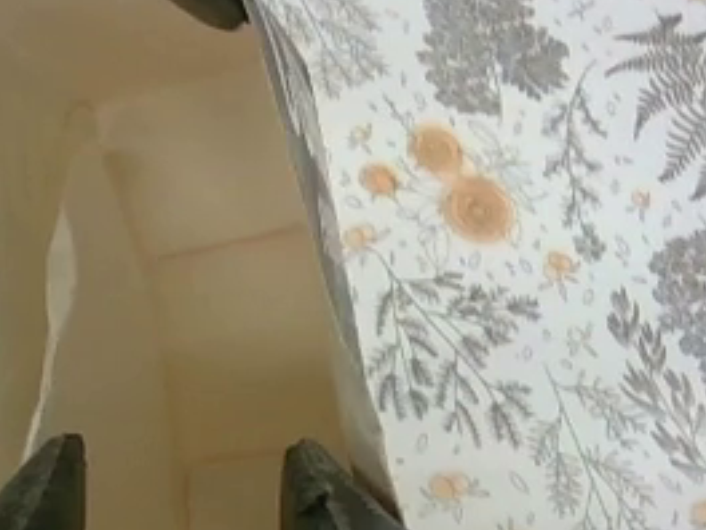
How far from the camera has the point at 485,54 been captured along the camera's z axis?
0.633m

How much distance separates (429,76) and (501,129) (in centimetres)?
5.1

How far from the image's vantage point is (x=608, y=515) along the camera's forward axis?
1.731 feet

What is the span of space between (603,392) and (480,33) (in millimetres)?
223

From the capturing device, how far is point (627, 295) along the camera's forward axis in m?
0.583

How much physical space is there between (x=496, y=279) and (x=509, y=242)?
24 millimetres

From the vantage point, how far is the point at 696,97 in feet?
2.133

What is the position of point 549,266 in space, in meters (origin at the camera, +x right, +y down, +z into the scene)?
(0.103, 0.002, 0.581)

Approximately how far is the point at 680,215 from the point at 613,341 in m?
0.091

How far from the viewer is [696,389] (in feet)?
1.864

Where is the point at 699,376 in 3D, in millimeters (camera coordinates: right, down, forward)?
(177, 59, 572)

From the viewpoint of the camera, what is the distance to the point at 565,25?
0.654m

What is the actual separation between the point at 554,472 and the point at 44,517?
44.8 centimetres

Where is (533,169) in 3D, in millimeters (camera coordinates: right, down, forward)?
(97, -51, 605)

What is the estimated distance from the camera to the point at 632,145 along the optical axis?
2.055ft

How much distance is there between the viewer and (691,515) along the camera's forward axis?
53.7 cm

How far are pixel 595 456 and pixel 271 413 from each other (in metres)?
0.326

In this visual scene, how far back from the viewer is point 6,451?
17.1cm
